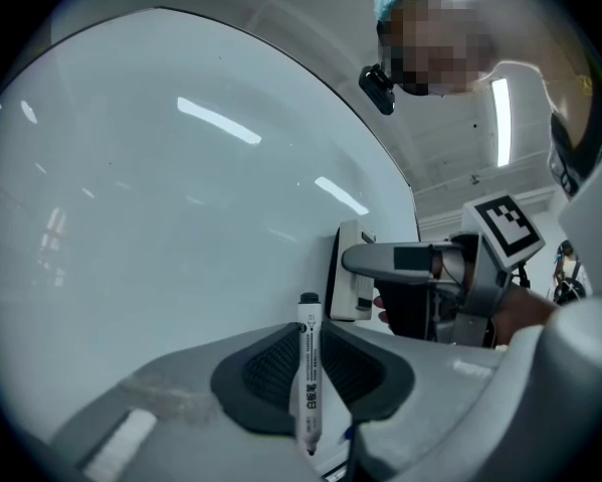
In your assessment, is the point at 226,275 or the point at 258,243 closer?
the point at 226,275

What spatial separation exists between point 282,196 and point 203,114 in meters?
0.134

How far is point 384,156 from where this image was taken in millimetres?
492

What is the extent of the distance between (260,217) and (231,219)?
2.9cm

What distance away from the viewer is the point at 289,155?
18.6 cm

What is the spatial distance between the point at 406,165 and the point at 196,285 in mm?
3308

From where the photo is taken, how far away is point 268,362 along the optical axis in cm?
6.5

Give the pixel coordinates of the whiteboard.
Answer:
(160,205)

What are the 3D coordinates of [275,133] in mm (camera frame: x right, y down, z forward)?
(-34, -146, 180)

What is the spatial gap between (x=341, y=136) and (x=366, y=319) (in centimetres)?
35.5

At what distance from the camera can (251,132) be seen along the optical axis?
156mm

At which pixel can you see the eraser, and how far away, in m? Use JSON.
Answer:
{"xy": [345, 295], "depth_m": 0.139}

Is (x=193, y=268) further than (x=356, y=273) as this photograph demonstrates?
No

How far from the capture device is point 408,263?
101 millimetres

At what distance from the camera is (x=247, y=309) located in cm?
12.0

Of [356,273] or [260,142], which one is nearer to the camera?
[356,273]

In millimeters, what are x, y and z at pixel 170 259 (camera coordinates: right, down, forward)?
(-97, 13, 92)

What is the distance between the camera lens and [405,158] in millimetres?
2191

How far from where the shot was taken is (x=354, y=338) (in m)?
0.073

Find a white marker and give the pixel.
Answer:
(308, 386)
